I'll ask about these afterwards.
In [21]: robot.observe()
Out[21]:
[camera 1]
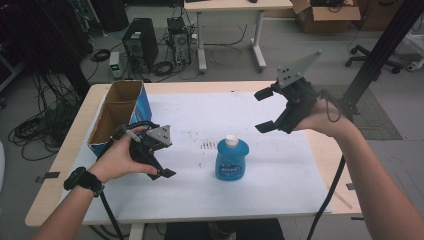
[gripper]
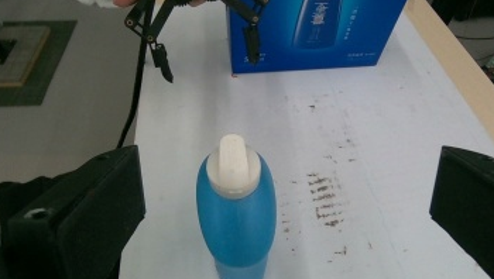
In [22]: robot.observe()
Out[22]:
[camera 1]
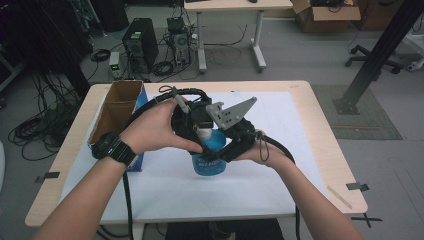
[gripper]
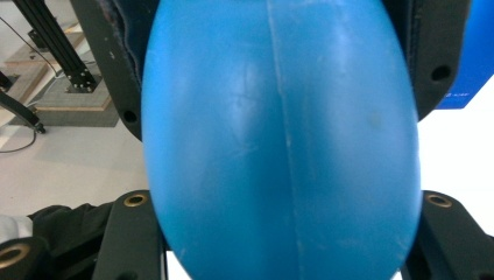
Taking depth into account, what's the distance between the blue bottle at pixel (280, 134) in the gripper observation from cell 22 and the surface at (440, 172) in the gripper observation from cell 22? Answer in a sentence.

The distance from the blue bottle at pixel (280, 134) in the gripper observation from cell 22 to the surface at (440, 172) in the gripper observation from cell 22 is 32.1 cm.

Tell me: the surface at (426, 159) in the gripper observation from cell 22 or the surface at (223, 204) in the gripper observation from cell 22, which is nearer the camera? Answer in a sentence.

Measured from the camera, the closer of the surface at (426, 159) in the gripper observation from cell 22 and the surface at (223, 204) in the gripper observation from cell 22 is the surface at (223, 204) in the gripper observation from cell 22.

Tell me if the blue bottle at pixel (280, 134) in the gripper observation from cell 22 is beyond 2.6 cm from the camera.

yes

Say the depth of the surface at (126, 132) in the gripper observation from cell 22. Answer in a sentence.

In camera coordinates, the surface at (126, 132) in the gripper observation from cell 22 has a depth of 128.9 cm.

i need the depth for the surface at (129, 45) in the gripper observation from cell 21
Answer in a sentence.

From the lens, the surface at (129, 45) in the gripper observation from cell 21 is about 156.7 cm away.

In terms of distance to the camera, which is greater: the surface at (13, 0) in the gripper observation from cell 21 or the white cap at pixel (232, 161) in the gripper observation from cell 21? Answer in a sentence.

Of the surface at (13, 0) in the gripper observation from cell 21 and the white cap at pixel (232, 161) in the gripper observation from cell 21, the more distant from the viewpoint is the surface at (13, 0) in the gripper observation from cell 21.

